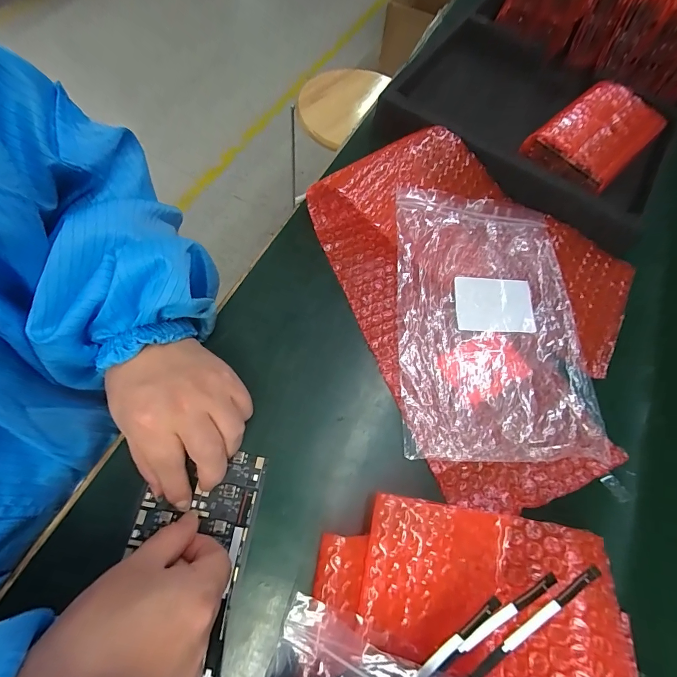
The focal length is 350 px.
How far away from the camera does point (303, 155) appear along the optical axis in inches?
46.27

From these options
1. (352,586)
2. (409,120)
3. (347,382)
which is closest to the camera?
(352,586)

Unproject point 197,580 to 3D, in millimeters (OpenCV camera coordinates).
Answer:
(-72, 124, 180)

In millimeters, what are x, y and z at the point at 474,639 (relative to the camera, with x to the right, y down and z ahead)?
(74, 164, 191)

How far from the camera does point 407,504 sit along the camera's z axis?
220mm

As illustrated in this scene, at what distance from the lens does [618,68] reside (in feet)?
1.426

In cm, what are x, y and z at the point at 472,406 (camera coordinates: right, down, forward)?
(10.6, 5.3, 27.8)

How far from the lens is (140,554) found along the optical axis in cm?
18.8

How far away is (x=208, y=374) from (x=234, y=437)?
46 mm

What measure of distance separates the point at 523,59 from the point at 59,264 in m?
0.543

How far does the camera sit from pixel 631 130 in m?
0.364

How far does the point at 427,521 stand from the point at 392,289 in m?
0.183

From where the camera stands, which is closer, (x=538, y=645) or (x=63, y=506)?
(x=538, y=645)

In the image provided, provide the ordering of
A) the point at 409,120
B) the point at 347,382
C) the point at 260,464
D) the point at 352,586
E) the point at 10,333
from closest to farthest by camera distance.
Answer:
the point at 10,333 < the point at 352,586 < the point at 260,464 < the point at 347,382 < the point at 409,120

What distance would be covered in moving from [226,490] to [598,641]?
23.5cm

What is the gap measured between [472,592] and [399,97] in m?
0.441

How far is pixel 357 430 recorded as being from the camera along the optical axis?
265 mm

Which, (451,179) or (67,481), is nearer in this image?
(67,481)

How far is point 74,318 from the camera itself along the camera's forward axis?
0.203 m

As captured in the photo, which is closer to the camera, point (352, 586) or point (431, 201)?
point (352, 586)

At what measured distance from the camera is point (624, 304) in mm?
328

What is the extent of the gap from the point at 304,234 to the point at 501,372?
8.35 inches

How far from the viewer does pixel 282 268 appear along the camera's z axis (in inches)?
12.57
